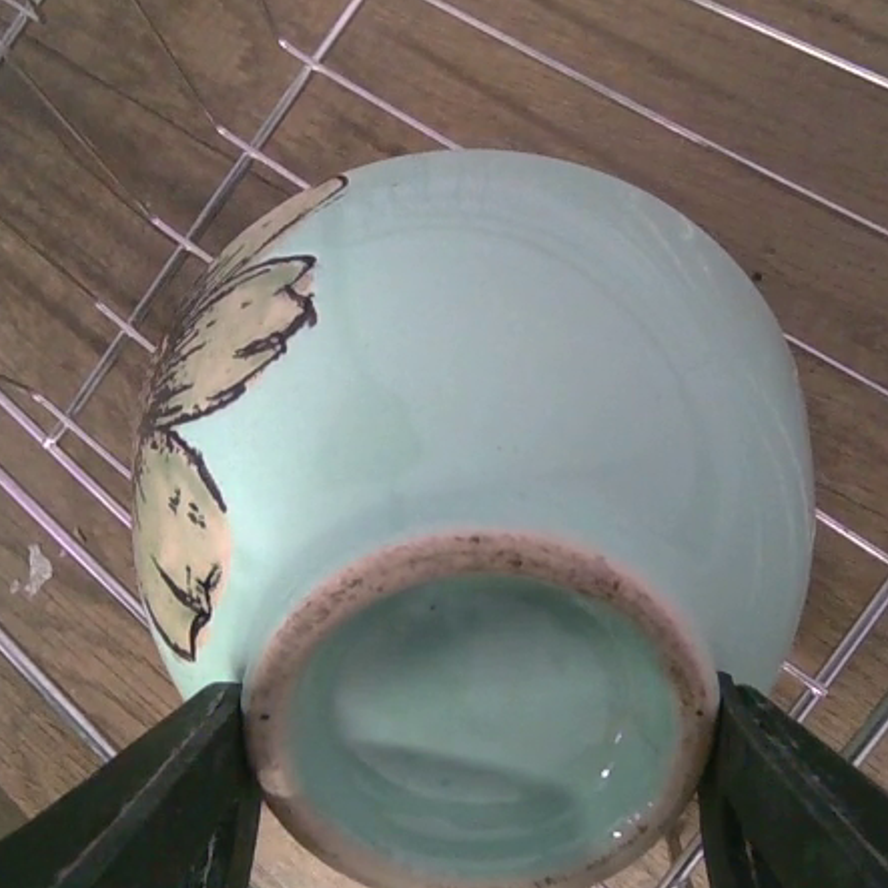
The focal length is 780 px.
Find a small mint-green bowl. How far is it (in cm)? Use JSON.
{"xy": [478, 484], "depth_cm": 8.1}
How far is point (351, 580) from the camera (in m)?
0.078
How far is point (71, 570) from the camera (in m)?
0.245
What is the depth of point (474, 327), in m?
0.089
